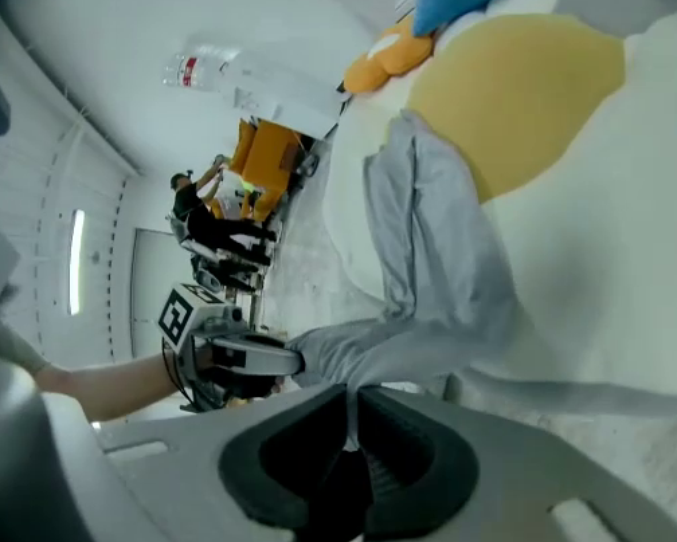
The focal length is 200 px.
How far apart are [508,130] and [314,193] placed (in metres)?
1.429

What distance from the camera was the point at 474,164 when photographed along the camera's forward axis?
183 millimetres

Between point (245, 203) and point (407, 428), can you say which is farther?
point (245, 203)

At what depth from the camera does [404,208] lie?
0.262 metres

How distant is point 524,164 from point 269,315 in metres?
2.490

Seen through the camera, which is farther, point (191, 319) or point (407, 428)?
point (191, 319)

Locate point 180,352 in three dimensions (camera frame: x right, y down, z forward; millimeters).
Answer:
(-177, 87, 187)

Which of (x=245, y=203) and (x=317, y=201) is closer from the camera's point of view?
(x=317, y=201)

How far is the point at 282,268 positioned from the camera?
2024 millimetres

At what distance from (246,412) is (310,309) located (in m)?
1.155

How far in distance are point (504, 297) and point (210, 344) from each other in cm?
30.1

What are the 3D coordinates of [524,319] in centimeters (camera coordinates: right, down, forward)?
(16.3, 4.1, 13.5)

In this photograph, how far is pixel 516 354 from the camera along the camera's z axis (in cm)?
13.6

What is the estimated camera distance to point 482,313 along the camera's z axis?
0.166m

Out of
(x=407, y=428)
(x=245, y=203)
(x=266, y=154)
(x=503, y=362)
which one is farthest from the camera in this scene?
(x=245, y=203)

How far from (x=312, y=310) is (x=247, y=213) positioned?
7.734ft

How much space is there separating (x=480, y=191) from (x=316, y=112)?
1.476 m

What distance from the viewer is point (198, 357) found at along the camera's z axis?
19.1cm

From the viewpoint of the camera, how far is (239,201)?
3.087 meters

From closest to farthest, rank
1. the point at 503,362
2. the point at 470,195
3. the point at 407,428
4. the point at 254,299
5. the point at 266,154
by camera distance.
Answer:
the point at 407,428 < the point at 503,362 < the point at 470,195 < the point at 266,154 < the point at 254,299

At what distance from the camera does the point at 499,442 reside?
39 mm

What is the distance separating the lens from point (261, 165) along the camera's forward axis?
1.583 m

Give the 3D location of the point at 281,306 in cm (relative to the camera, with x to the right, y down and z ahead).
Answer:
(-53.4, 32.7, 185.2)
